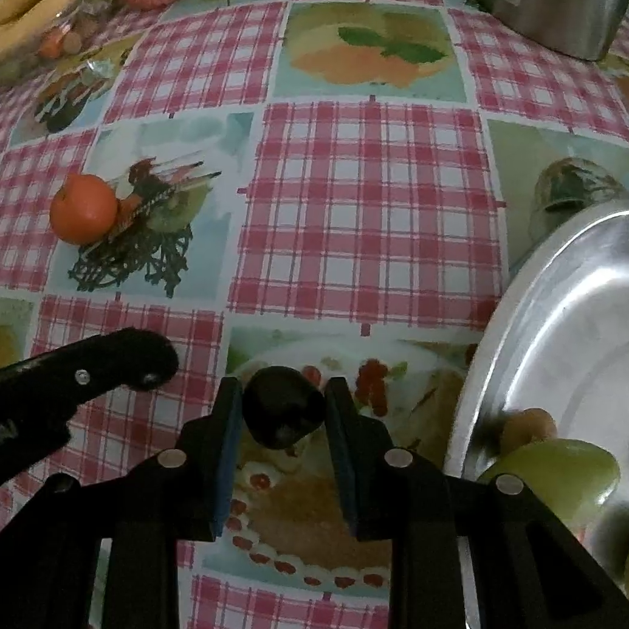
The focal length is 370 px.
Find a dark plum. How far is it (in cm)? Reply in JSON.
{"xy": [282, 408], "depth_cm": 11.4}
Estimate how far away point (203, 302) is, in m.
0.169
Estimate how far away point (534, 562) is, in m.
0.043
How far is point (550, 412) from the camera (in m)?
0.121
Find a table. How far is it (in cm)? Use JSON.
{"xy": [366, 216], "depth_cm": 16.4}
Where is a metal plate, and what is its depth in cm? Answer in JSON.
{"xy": [585, 301], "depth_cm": 12.7}
